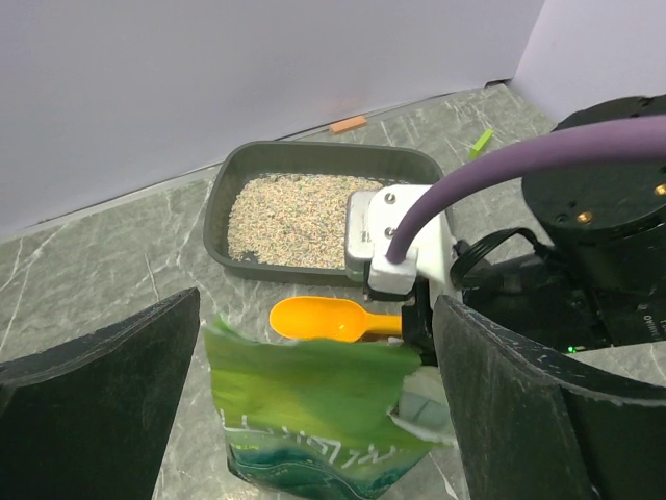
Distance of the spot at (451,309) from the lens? Roughly 12.6 cm.
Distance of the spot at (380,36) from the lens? Roughly 72.1 cm.
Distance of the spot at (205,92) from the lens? Roughly 65.1 cm.
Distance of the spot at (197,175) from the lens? Roughly 72.5 cm.
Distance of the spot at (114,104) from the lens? Roughly 59.7 cm.
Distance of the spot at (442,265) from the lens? Roughly 18.4 cm.
